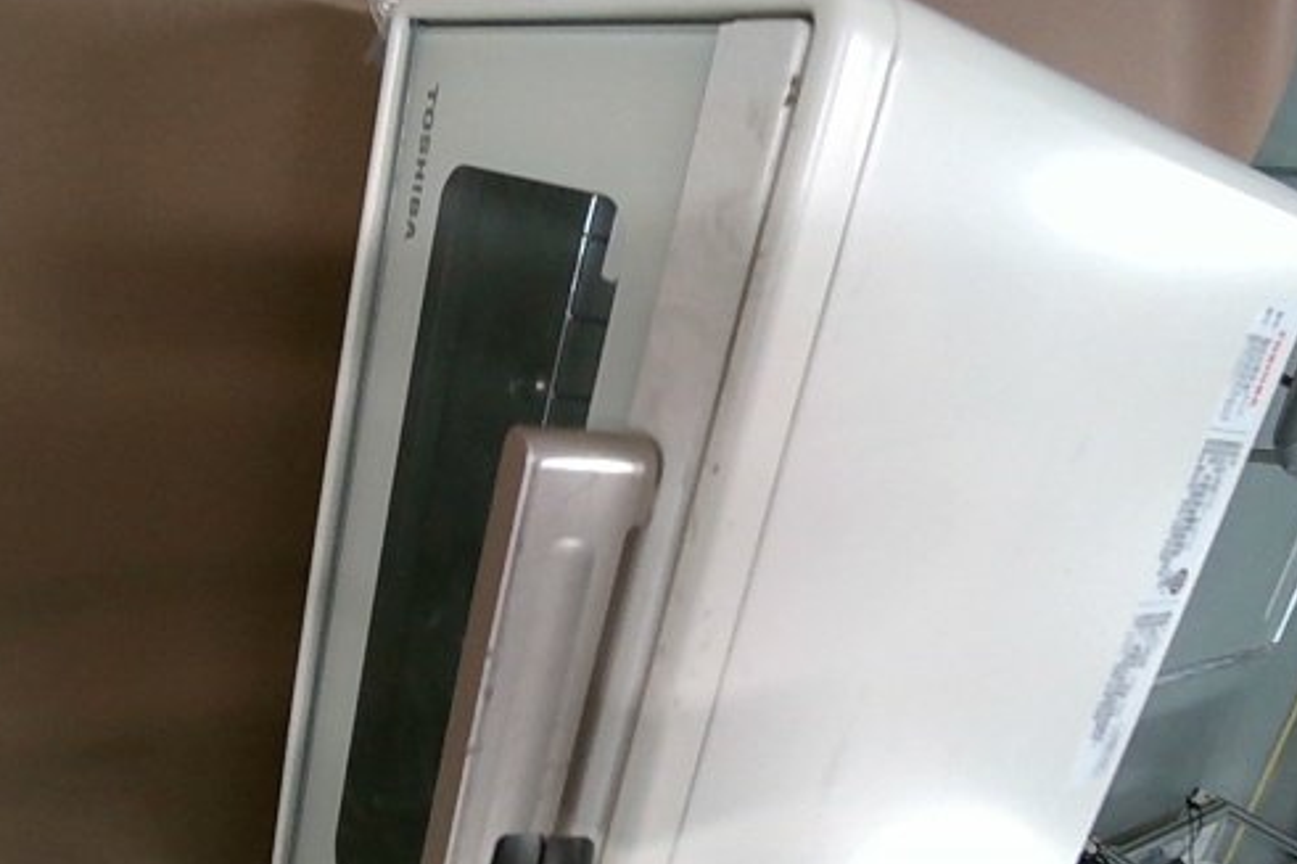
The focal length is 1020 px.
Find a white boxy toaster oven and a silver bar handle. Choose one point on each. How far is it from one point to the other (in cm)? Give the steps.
White boxy toaster oven: pixel (954, 500), depth: about 21.4 cm
Silver bar handle: pixel (548, 659), depth: about 18.8 cm
Gap across the image: about 8.9 cm
Depth gap = 21.4 - 18.8 = 2.6 cm
Distance = sqrt(gap across the image^2 + depth gap^2) = sqrt(8.9^2 + 2.6^2) = 9.3 cm
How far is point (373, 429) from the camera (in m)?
0.304
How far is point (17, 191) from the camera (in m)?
0.273
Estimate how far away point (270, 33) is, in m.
0.295
